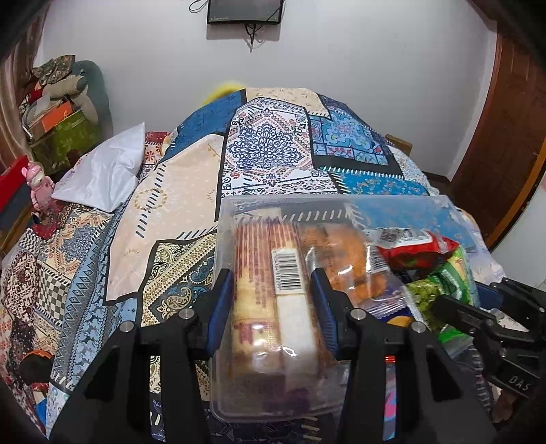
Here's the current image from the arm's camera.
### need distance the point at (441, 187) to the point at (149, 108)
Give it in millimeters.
Roughly 2577 mm.

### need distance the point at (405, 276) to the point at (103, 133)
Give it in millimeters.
Roughly 1688 mm.

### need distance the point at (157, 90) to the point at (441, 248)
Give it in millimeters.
Roughly 1475 mm.

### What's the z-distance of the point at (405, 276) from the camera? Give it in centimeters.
13.3 cm, roughly.

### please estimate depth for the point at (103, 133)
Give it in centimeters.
Roughly 100.5 cm.

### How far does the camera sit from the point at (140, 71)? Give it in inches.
Roughly 33.6 in from the viewpoint.

